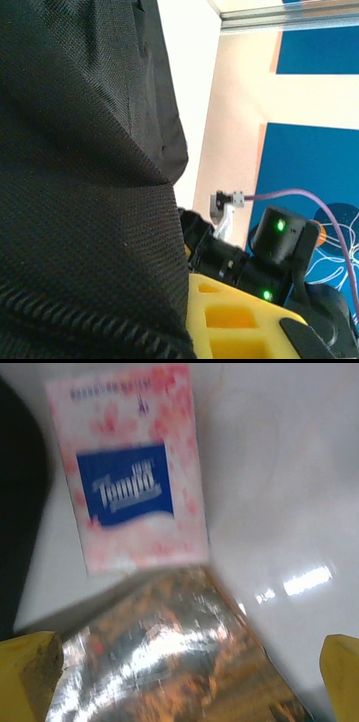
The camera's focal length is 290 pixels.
Question: Need to know: does aligning with the glossy book at x=152, y=650 require a leftward move of the jaws?
Answer: Yes.

Question: How far up or down in the gripper frame must the TCP shift to be aligned with the glossy book at x=152, y=650 in metres? Tell me briefly.
Answer: I'd say 0.046 m down.

Question: How much does the wrist need to advance for the fingertips to be even with the glossy book at x=152, y=650 in metres? Tell me briefly.
Answer: About 0.042 m, forward only.

